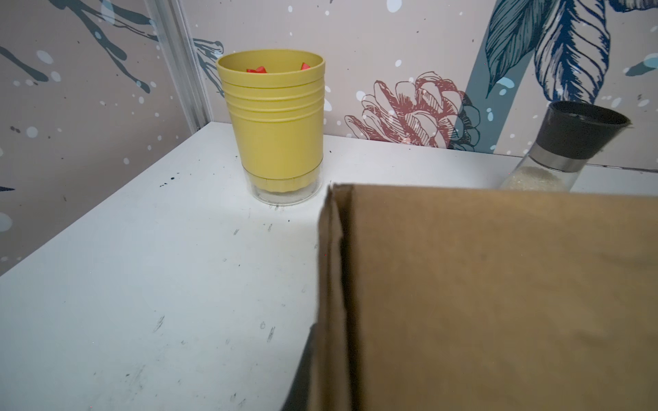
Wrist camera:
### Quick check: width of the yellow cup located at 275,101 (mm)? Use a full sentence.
To grasp the yellow cup located at 275,101, the gripper must open about 100 millimeters.

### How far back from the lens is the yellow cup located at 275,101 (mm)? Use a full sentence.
The z-distance from the camera to the yellow cup located at 275,101 is 224 millimeters.

